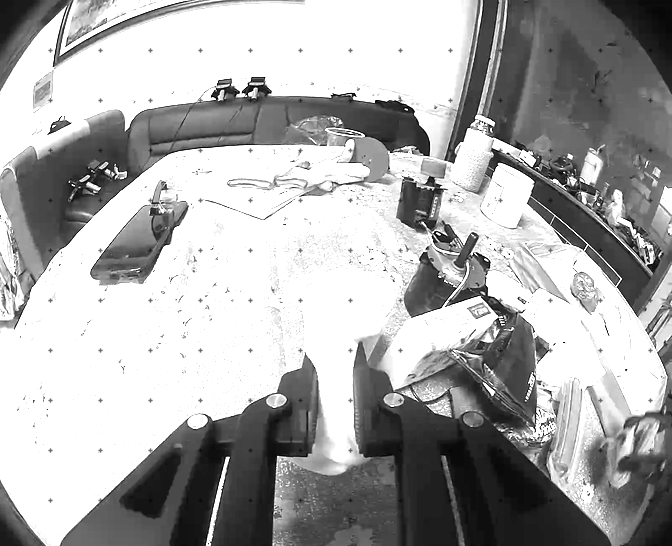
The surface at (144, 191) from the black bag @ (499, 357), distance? 50.4 centimetres
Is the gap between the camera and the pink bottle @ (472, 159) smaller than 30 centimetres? nope
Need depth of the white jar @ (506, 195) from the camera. 37.5 centimetres
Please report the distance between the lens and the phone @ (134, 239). 22.3 centimetres
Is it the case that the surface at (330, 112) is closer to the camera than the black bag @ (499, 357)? nope
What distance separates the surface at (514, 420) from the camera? 11.5 centimetres
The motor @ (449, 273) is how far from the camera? 18.0 centimetres
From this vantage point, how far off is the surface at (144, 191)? 32.7 centimetres
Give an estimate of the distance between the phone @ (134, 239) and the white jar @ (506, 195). 57.0 centimetres
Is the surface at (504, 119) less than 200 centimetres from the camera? yep
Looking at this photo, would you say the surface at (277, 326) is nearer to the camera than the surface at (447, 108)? yep
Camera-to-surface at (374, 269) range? 24.6 centimetres
